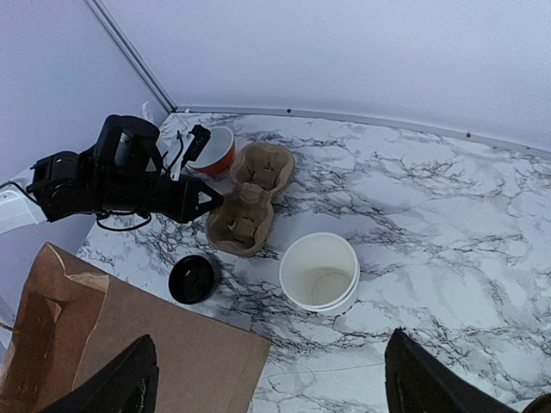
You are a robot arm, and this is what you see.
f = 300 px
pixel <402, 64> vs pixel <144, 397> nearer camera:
pixel <144, 397>
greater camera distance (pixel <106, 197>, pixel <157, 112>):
pixel <157, 112>
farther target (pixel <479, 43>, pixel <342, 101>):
pixel <342, 101>
